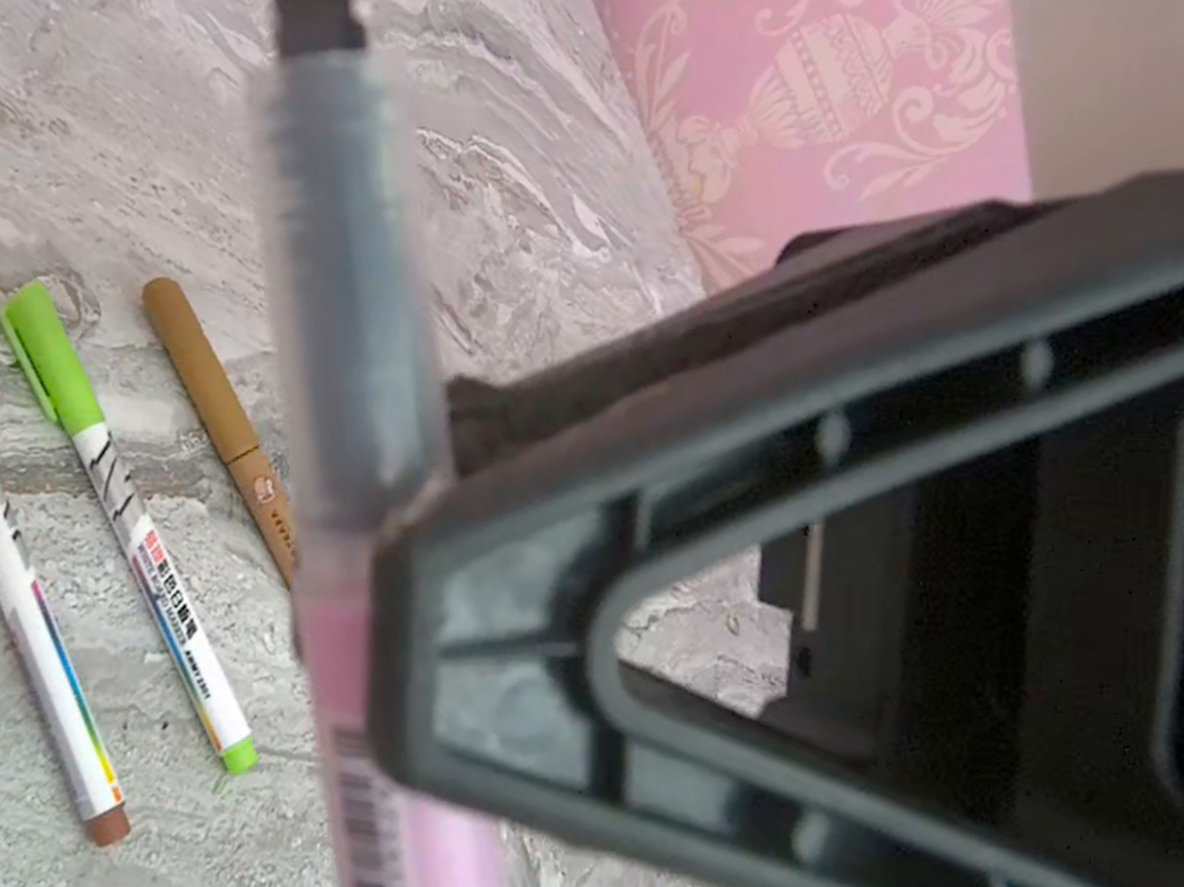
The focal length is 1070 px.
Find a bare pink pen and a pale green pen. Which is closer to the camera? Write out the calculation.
Bare pink pen: pixel (440, 886), depth ≈ 6.8 cm
Pale green pen: pixel (29, 320), depth ≈ 29.6 cm
Compare the depths: 6.8 < 29.6
Answer: bare pink pen
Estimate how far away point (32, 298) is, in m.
0.297
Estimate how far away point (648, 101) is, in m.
0.819
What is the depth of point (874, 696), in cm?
10.4
